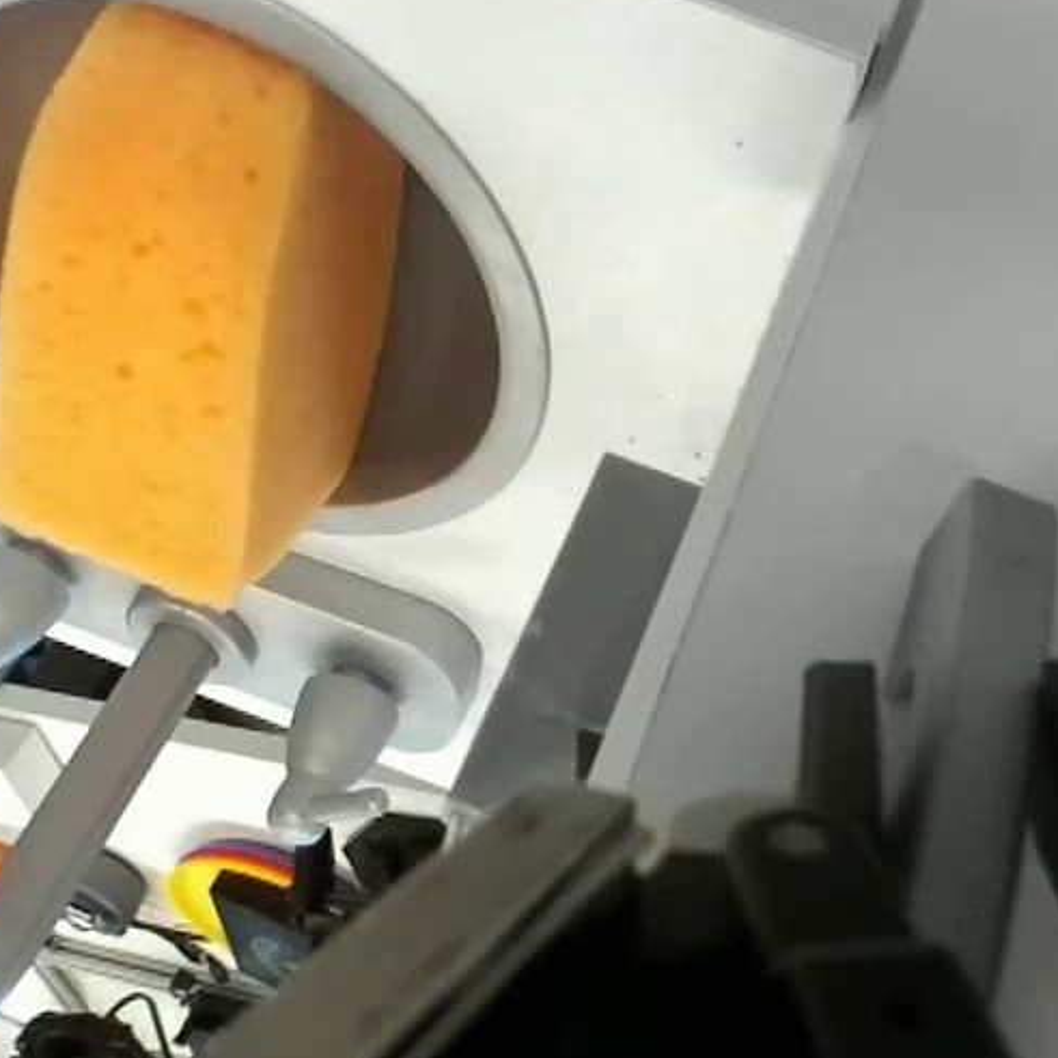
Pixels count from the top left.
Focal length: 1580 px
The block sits 31 centimeters from the camera.
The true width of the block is 8 centimeters.
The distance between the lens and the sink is 35 centimeters.
